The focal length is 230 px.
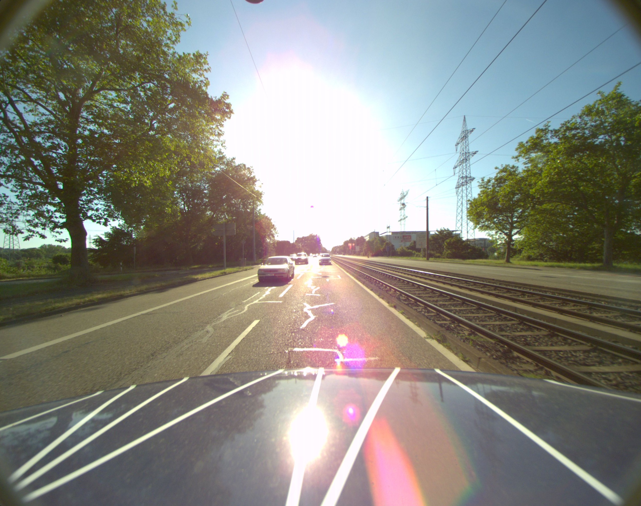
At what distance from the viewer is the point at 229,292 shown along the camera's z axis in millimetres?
10210

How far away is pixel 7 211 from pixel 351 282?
19.4 meters

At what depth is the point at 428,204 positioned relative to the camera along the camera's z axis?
136 feet

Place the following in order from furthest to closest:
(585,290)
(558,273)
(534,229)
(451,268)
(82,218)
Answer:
1. (534,229)
2. (451,268)
3. (558,273)
4. (82,218)
5. (585,290)

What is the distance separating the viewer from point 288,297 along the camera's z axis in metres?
8.43

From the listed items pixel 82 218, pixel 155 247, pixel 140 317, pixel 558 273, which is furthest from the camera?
pixel 155 247

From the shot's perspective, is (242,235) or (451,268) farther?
(242,235)

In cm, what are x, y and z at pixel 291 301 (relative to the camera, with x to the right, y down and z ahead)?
(-107, 160, 790)

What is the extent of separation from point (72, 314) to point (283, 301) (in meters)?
6.32

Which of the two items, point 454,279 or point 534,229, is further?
point 534,229

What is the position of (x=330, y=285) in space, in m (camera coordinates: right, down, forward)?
(0.43, 1.49, 11.29)

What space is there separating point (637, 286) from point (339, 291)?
45.4ft

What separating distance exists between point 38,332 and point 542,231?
1777 inches

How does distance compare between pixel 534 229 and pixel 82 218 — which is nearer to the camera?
pixel 82 218

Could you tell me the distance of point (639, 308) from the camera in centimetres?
596

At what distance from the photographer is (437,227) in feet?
211

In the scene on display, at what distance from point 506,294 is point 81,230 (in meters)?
20.1

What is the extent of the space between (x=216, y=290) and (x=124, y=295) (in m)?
3.35

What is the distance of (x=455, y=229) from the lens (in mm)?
60756

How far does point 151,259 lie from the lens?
31325mm

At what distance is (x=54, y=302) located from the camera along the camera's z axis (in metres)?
8.16

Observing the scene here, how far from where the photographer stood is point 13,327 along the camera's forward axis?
18.2ft

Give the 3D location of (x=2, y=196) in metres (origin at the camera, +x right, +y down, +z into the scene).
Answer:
(-17.54, -3.23, 12.38)
